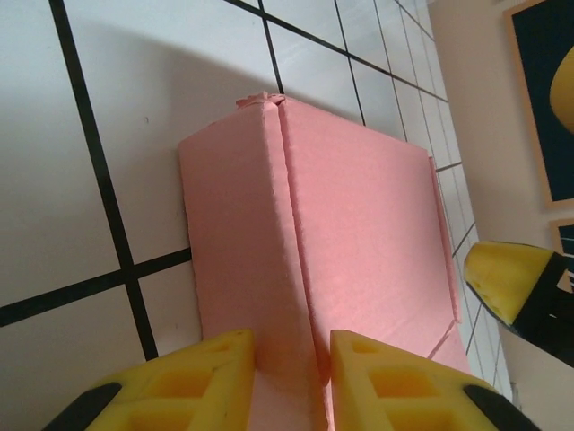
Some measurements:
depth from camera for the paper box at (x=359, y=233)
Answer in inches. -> 4.7 inches
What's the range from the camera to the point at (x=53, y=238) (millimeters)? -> 83 millimeters
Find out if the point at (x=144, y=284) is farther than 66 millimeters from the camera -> yes
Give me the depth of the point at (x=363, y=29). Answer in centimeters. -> 29.2 centimeters
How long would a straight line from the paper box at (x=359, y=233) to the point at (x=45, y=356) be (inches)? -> 3.6 inches
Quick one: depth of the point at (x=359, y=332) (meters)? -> 0.109 meters
